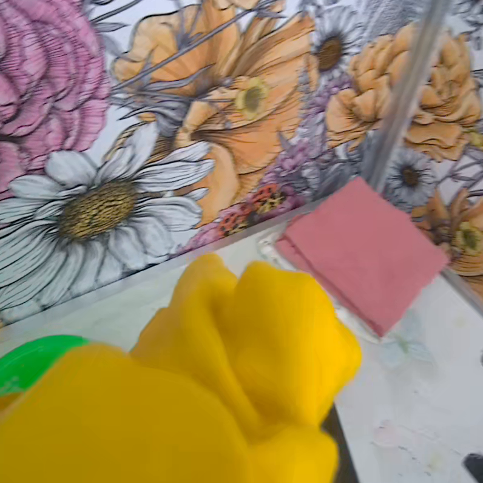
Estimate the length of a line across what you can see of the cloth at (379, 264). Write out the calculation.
Actual size ≈ 22.0 cm
Edge pixels: (314, 210), (416, 295)
Size in pixels = √((416 − 314)² + (295 − 210)²) = 133 px
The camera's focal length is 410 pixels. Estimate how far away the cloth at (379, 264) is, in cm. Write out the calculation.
Depth = focal length × actual size ÷ size in pixels = 410 × 22.0 ÷ 133 = 67.8 cm
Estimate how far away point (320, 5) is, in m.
0.57
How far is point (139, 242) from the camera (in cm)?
62.5
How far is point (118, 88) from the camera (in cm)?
46.7
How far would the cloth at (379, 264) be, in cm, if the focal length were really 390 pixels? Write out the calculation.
Depth = focal length × actual size ÷ size in pixels = 390 × 22.0 ÷ 133 = 64.5 cm
